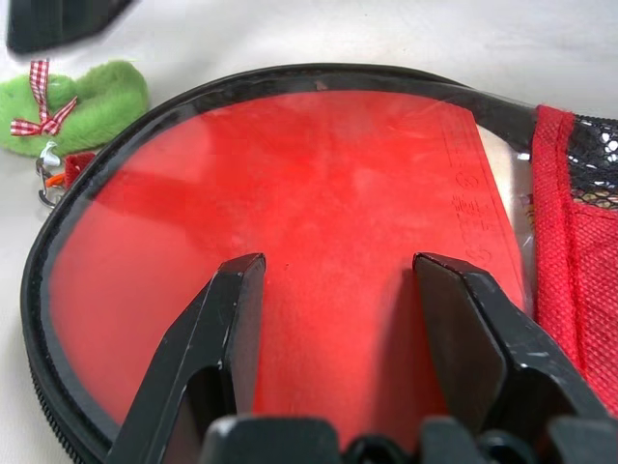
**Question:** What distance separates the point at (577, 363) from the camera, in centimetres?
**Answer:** Roughly 8.7 centimetres

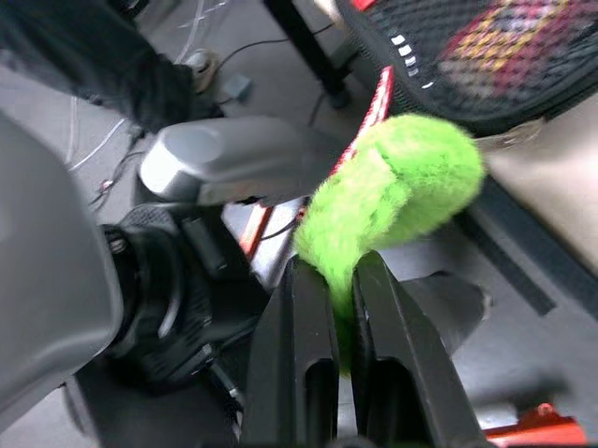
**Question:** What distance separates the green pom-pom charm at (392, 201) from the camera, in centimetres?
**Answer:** Roughly 8.0 centimetres

